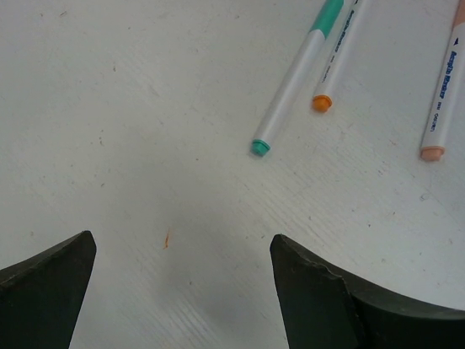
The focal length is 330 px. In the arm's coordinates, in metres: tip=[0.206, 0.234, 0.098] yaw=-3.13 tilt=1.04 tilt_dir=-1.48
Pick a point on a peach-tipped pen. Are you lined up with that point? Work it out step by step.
Peach-tipped pen: pixel (444, 91)
Spot straight below the gripper: (203, 247)
Offset right in the image ≈ 0.158 m
Offset up in the image ≈ 0.099 m
Image right, in the arm's axes = (cos(yaw), sin(yaw)) = (cos(-3.13), sin(-3.13)) = (-1.000, -0.012)
Image up, in the arm's axes = (-sin(yaw), cos(yaw)) = (0.012, -1.000)
Move = offset right · image right + offset up · image up = 0.158 · (-1.000, -0.012) + 0.099 · (0.012, -1.000) = (-0.157, -0.101) m
New position = tip + move = (0.206, 0.234) + (-0.157, -0.101) = (0.049, 0.133) m
Length of the move = √((-0.157)² + (-0.101)²) = 0.187 m
Lined up (within 0.02 m)? 0.187 ≥ 0.02, so no
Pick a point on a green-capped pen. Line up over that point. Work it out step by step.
Green-capped pen: pixel (296, 78)
Spot straight below the gripper: (203, 247)
Offset right in the image ≈ 0.066 m
Offset up in the image ≈ 0.115 m
Image right, in the arm's axes = (cos(yaw), sin(yaw)) = (cos(-3.13), sin(-3.13)) = (-1.000, -0.012)
Image up, in the arm's axes = (-sin(yaw), cos(yaw)) = (0.012, -1.000)
Move = offset right · image right + offset up · image up = 0.066 · (-1.000, -0.012) + 0.115 · (0.012, -1.000) = (-0.065, -0.116) m
New position = tip + move = (0.206, 0.234) + (-0.065, -0.116) = (0.141, 0.118) m
Length of the move = √((-0.065)² + (-0.116)²) = 0.133 m
Lined up before the move (within 0.02 m)? 0.133 ≥ 0.02, so no
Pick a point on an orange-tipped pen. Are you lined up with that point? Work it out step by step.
Orange-tipped pen: pixel (334, 61)
Spot straight below the gripper: (203, 247)
Offset right in the image ≈ 0.091 m
Offset up in the image ≈ 0.124 m
Image right, in the arm's axes = (cos(yaw), sin(yaw)) = (cos(-3.13), sin(-3.13)) = (-1.000, -0.012)
Image up, in the arm's axes = (-sin(yaw), cos(yaw)) = (0.012, -1.000)
Move = offset right · image right + offset up · image up = 0.091 · (-1.000, -0.012) + 0.124 · (0.012, -1.000) = (-0.090, -0.125) m
New position = tip + move = (0.206, 0.234) + (-0.090, -0.125) = (0.116, 0.109) m
Length of the move = √((-0.090)² + (-0.125)²) = 0.154 m
Lined up (within 0.02 m)? 0.154 ≥ 0.02, so no
